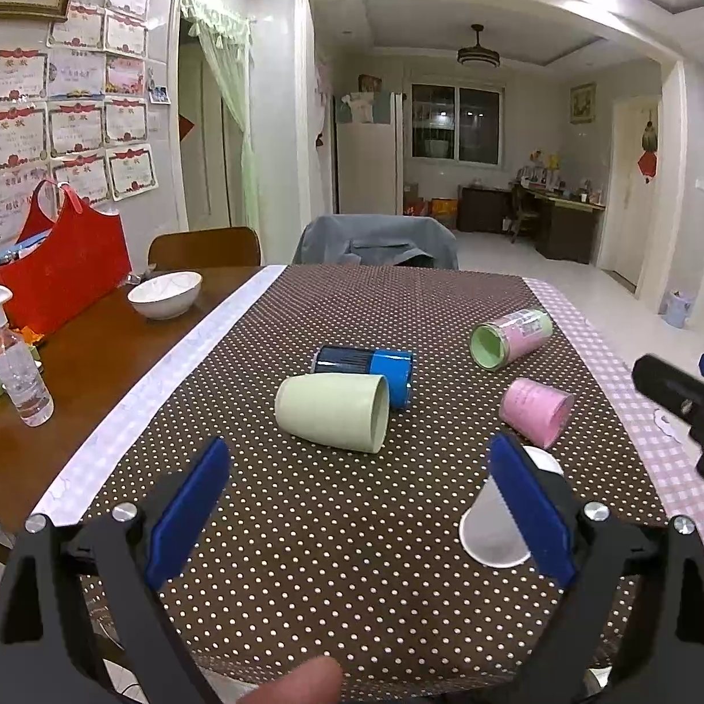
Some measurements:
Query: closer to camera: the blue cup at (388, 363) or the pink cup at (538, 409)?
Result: the pink cup
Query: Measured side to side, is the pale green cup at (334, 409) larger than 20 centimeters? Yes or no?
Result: no
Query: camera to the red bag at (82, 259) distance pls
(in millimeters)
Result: 694 millimeters
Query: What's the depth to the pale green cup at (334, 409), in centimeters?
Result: 32.2 centimeters
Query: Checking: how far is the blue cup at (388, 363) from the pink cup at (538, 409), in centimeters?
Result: 17.0 centimeters
